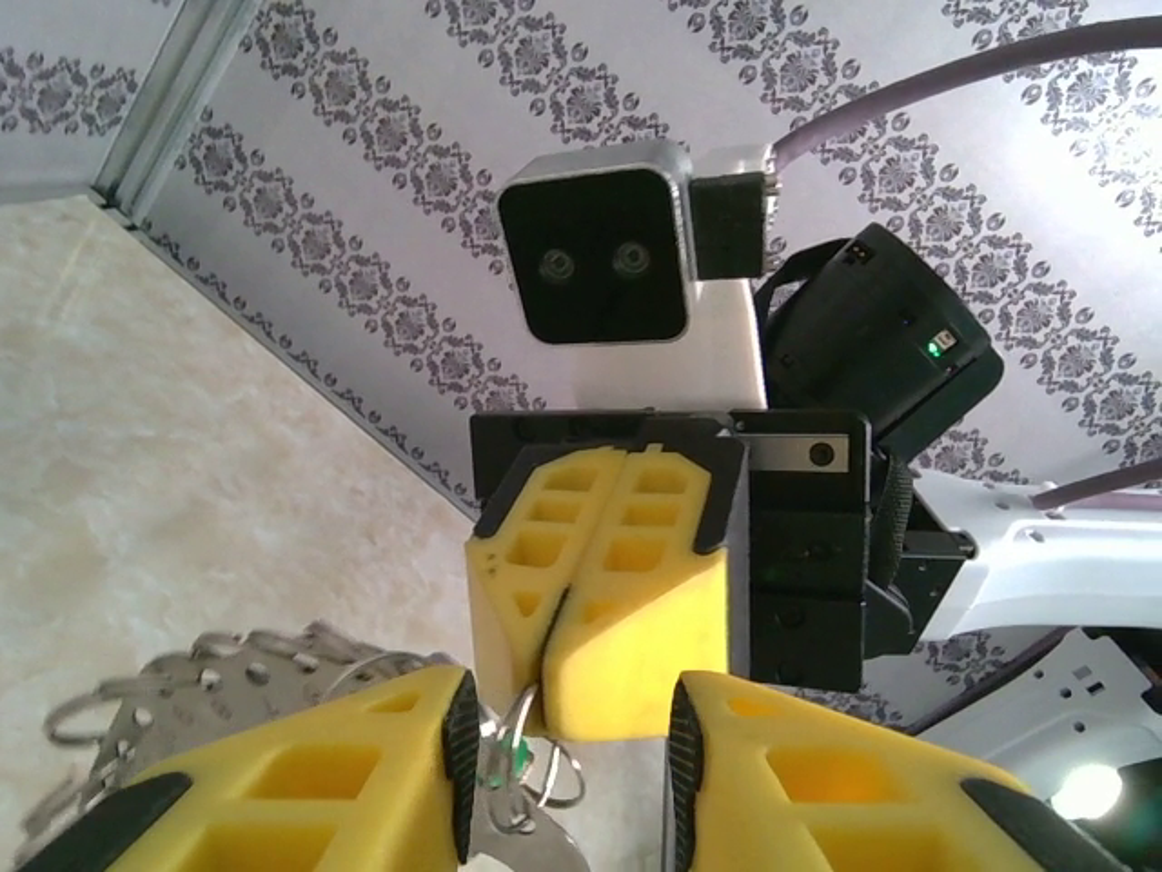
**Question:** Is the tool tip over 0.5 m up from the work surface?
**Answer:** no

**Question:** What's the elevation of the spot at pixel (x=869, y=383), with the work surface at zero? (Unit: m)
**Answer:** 0.354 m

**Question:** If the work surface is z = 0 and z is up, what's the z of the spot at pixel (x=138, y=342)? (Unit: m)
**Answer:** 0.000 m

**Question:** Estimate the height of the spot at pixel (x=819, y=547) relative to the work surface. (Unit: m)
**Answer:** 0.323 m

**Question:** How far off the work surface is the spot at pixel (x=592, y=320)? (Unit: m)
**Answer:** 0.323 m

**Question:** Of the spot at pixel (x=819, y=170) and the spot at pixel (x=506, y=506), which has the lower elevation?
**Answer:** the spot at pixel (x=506, y=506)

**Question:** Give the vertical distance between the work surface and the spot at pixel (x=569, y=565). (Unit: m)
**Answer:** 0.302 m

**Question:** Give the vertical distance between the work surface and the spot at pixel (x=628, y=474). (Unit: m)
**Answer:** 0.311 m

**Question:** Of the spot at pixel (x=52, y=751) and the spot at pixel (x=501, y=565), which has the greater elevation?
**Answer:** the spot at pixel (x=501, y=565)

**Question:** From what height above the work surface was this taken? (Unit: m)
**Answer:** 0.365 m

